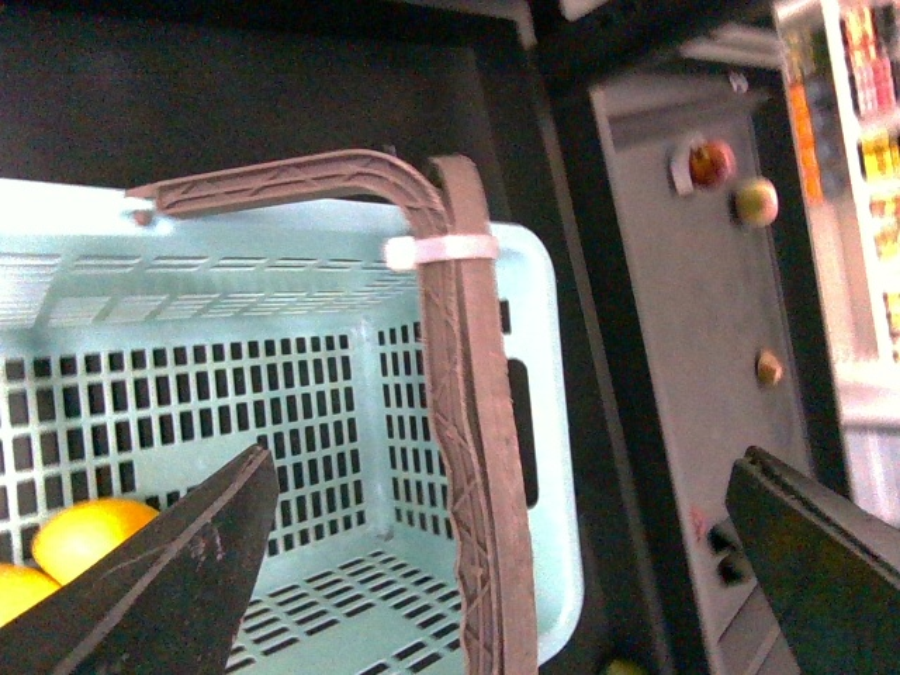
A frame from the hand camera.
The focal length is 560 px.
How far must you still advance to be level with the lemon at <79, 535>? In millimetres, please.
To be level with the lemon at <79, 535>, the gripper must still advance 152 mm.
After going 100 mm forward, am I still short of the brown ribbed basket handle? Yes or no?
no
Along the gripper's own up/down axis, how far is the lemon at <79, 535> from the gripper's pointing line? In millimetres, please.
The end-effector-frame vertical offset from the gripper line to the lemon at <79, 535> comes out to 193 mm down.
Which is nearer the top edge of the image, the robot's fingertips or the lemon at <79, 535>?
The robot's fingertips are nearer the top of the image than the lemon at <79, 535>.
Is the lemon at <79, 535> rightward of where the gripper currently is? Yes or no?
no
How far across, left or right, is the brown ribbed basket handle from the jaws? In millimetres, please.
Measured left/right from the fingertips, the brown ribbed basket handle sits 2 mm to the left.
